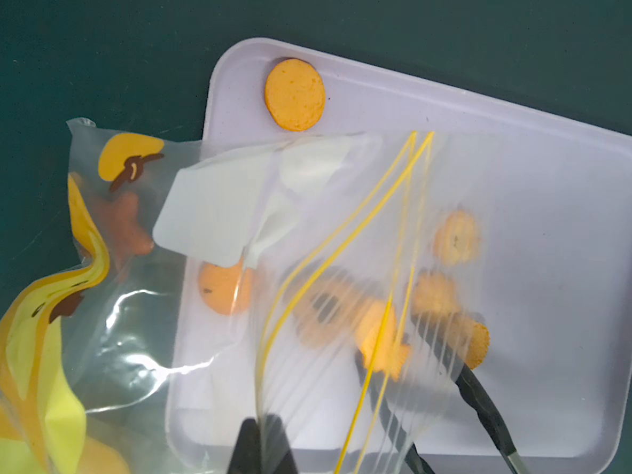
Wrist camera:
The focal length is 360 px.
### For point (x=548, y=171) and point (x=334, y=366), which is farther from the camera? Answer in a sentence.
It's point (x=548, y=171).

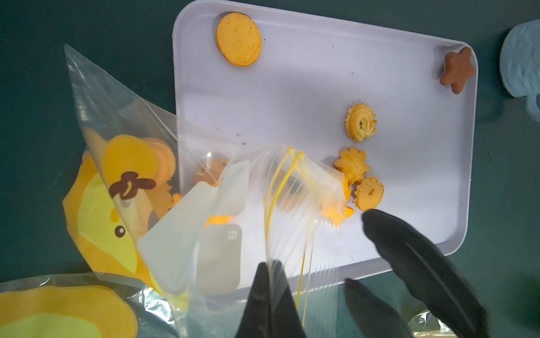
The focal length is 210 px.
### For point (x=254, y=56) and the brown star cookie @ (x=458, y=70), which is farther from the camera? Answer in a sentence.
It's the brown star cookie @ (x=458, y=70).

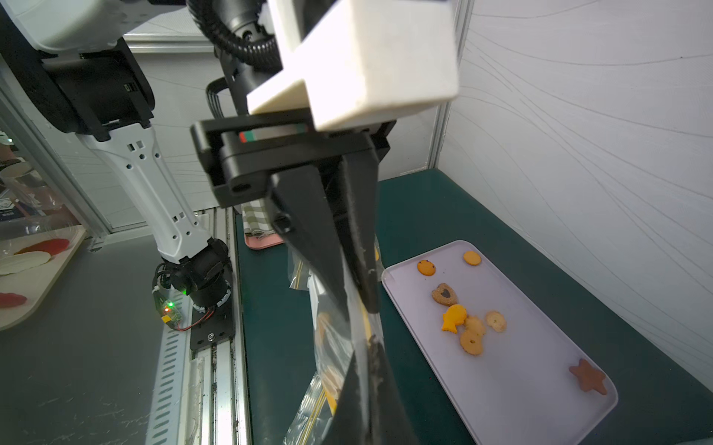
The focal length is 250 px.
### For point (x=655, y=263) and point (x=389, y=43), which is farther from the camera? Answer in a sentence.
It's point (x=655, y=263).

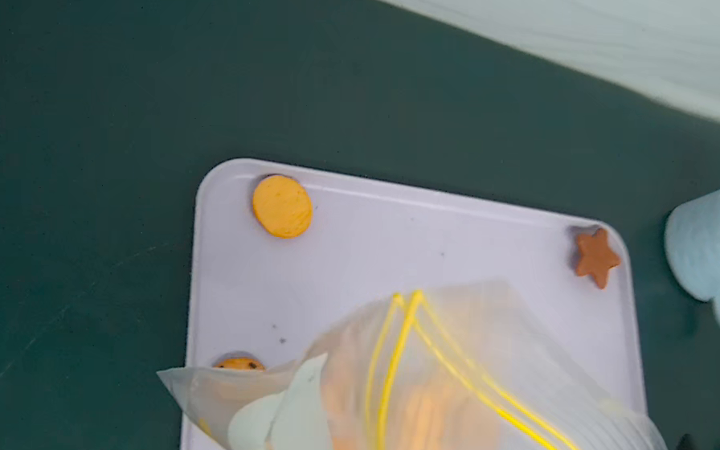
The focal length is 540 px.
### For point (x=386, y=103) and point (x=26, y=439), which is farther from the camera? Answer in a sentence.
It's point (x=386, y=103).

